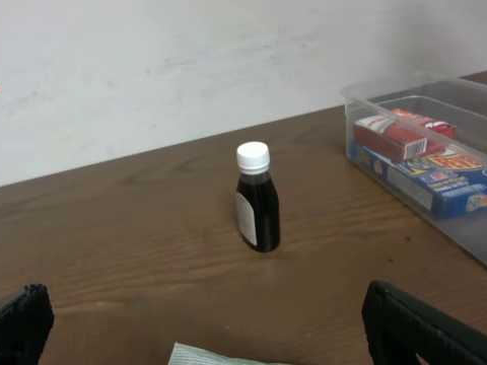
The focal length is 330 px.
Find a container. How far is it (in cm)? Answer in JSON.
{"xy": [481, 228], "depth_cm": 28.0}
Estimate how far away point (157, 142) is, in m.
0.615
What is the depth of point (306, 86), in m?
0.617
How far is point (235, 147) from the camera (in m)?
0.573
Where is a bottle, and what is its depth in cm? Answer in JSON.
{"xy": [258, 199], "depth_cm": 31.3}
